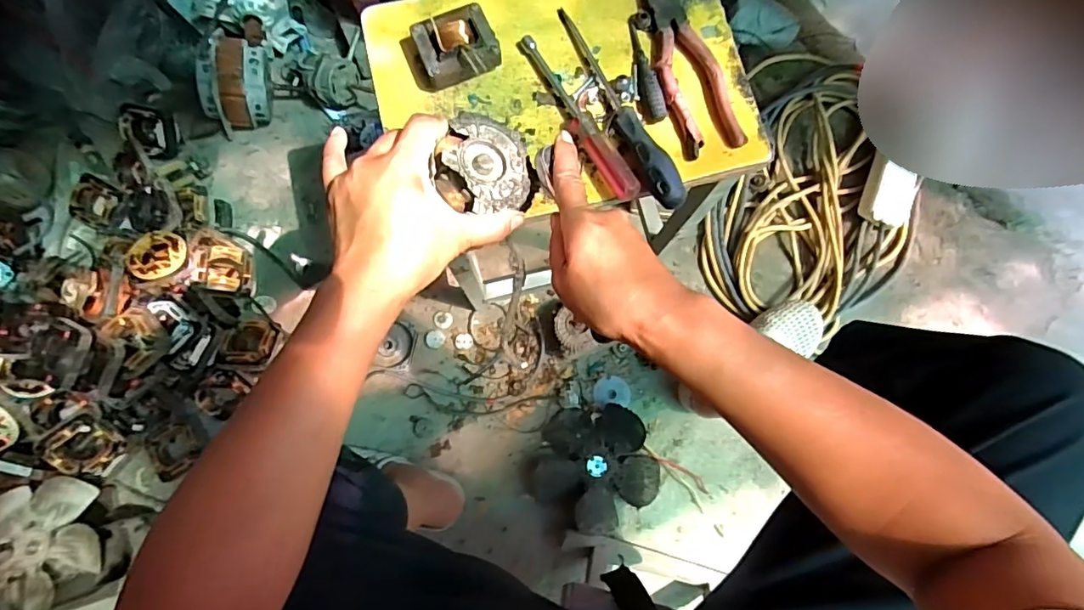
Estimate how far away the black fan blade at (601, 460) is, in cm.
82.7
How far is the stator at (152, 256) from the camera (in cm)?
80.9
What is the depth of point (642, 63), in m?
0.472
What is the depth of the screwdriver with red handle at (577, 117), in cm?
46.5
